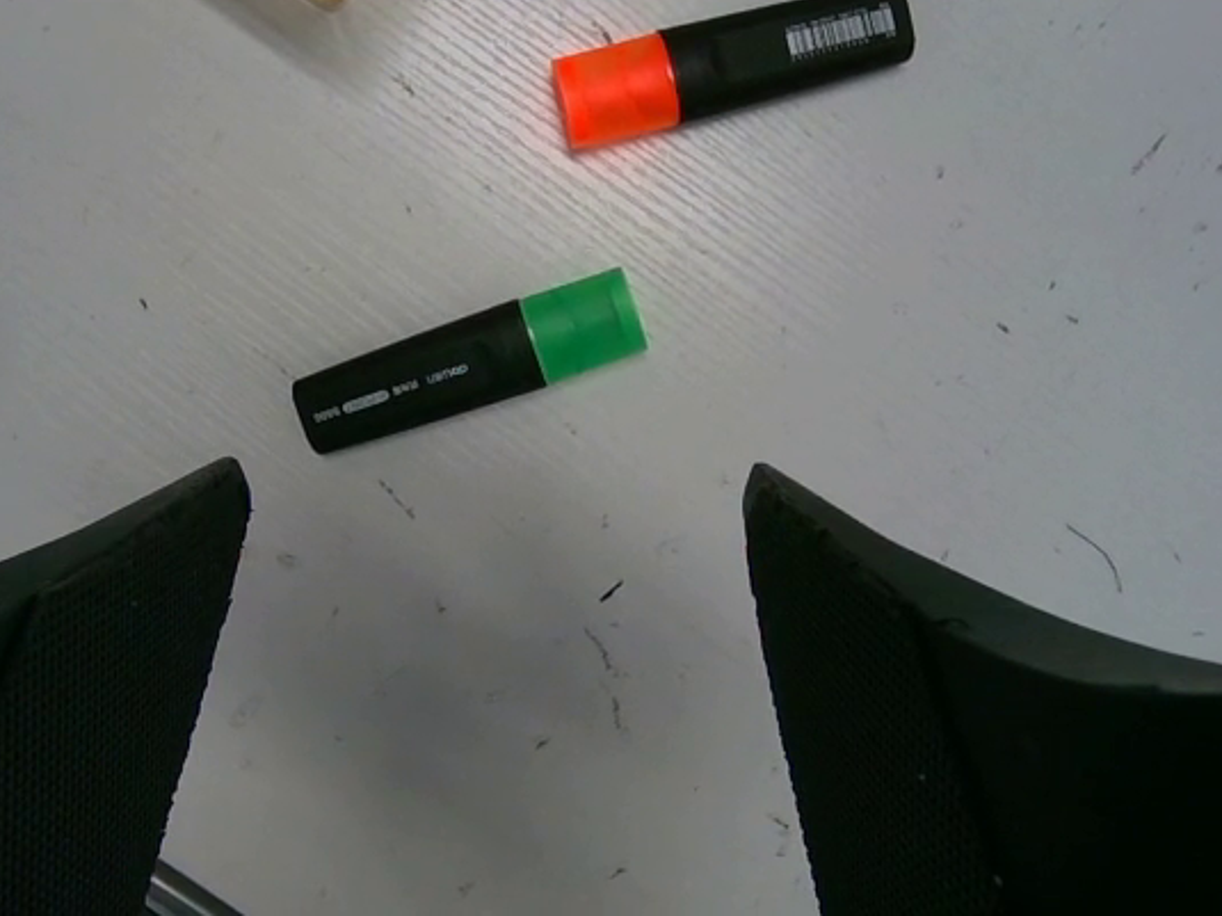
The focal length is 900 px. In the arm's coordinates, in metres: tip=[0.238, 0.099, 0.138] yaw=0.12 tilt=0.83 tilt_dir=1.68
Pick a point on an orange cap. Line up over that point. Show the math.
Orange cap: at (617, 87)
Going straight down, the gripper lands at: (505, 411)
Gap right in the picture ≈ 0.031 m
Gap up in the picture ≈ 0.093 m
Picture right, in the arm's axes = (cos(yaw), sin(yaw)) = (cos(0.12), sin(0.12)) = (0.993, 0.120)
Picture up, in the arm's axes = (-sin(yaw), cos(yaw)) = (-0.120, 0.993)
Move = gap right * picture right + gap up * picture up = 0.031 * (0.993, 0.120) + 0.093 * (-0.120, 0.993) = (0.020, 0.096) m
New position = tip + move = (0.238, 0.099) + (0.020, 0.096) = (0.258, 0.195) m
Length of the move = sqrt(0.020^2 + 0.096^2) = 0.098 m
Already lined up (within 0.02 m)? 0.098 >= 0.02, so no
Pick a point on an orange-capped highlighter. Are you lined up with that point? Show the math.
Orange-capped highlighter: at (663, 81)
Going straight down, the gripper lands at: (505, 411)
Gap right in the picture ≈ 0.045 m
Gap up in the picture ≈ 0.095 m
Picture right, in the arm's axes = (cos(yaw), sin(yaw)) = (cos(0.12), sin(0.12)) = (0.993, 0.120)
Picture up, in the arm's axes = (-sin(yaw), cos(yaw)) = (-0.120, 0.993)
Move = gap right * picture right + gap up * picture up = 0.045 * (0.993, 0.120) + 0.095 * (-0.120, 0.993) = (0.033, 0.100) m
New position = tip + move = (0.238, 0.099) + (0.033, 0.100) = (0.271, 0.199) m
Length of the move = sqrt(0.033^2 + 0.100^2) = 0.105 m
Lined up (within 0.02 m)? 0.105 >= 0.02, so no
